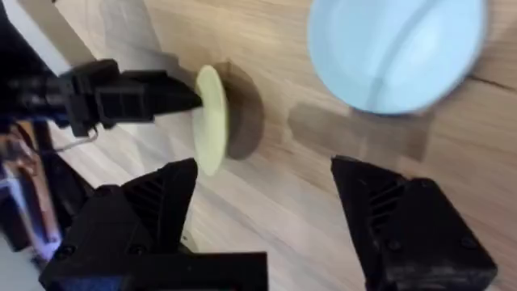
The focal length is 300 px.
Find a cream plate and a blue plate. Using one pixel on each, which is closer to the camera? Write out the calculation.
Cream plate: pixel (209, 119), depth ≈ 31.8 cm
Blue plate: pixel (397, 49), depth ≈ 20.5 cm
Compare the depths: 20.5 < 31.8
Answer: blue plate
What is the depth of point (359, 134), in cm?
24.6
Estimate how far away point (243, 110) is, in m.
0.318
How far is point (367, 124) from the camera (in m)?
0.240
